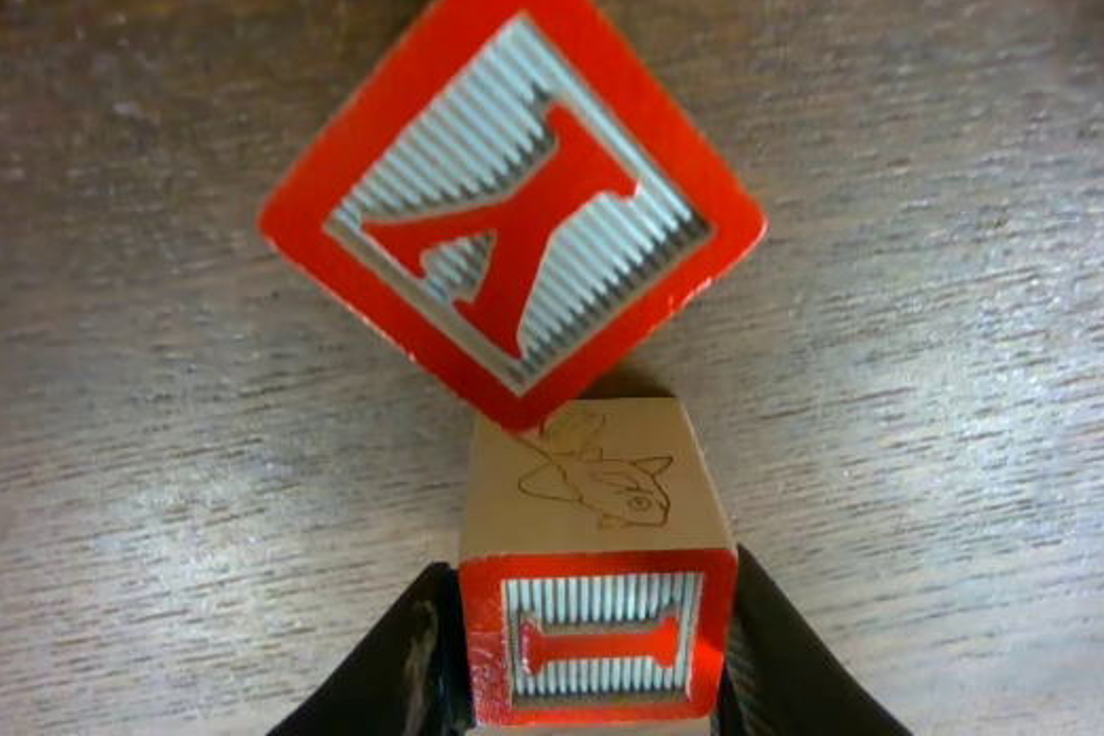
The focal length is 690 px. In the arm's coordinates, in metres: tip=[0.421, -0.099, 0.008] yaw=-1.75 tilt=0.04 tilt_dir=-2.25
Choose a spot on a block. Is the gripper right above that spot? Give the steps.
Block: pixel (599, 557)
Where the gripper would land: (562, 599)
Offset right in the image ≈ 0.003 m
Offset up in the image ≈ 0.022 m
Image right, in the arm's axes = (cos(yaw), sin(yaw)) = (cos(-1.75), sin(-1.75)) = (-0.178, -0.984)
Image up, in the arm's axes = (-sin(yaw), cos(yaw)) = (0.984, -0.178)
Move = offset right * image right + offset up * image up = 0.003 * (-0.178, -0.984) + 0.022 * (0.984, -0.178) = (0.021, -0.007) m
New position = tip + move = (0.421, -0.099) + (0.021, -0.007) = (0.442, -0.106) m
Length of the move = sqrt(0.021^2 + (-0.007)^2) = 0.022 m
Lined up (within 0.02 m)? 0.022 >= 0.02, so no
